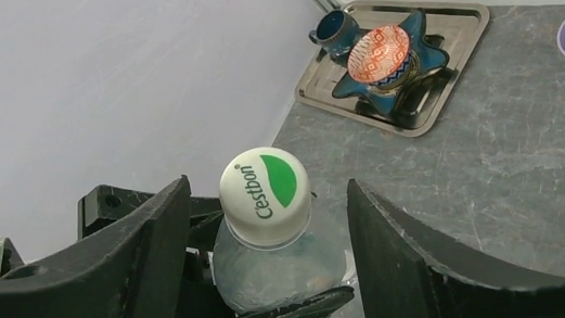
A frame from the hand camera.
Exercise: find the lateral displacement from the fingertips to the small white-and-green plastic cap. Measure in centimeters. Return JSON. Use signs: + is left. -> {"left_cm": 0.1}
